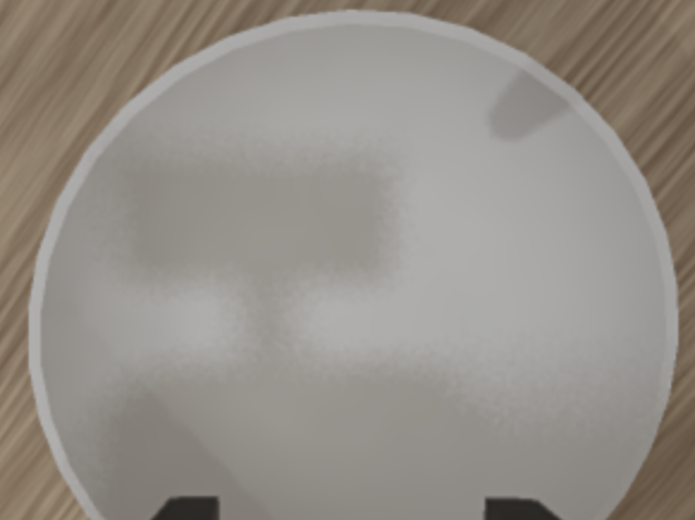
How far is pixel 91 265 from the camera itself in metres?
0.172

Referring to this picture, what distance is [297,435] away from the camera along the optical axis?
0.200m

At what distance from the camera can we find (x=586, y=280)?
19.1 centimetres

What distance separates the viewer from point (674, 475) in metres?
0.219

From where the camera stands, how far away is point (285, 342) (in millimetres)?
197

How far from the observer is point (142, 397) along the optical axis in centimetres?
18.6

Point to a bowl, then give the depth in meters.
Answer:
(354, 318), 0.198 meters

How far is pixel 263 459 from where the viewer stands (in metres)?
0.199

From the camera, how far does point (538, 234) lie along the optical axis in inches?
7.60
